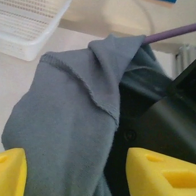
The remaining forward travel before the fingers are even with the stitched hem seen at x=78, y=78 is 0.047 m.
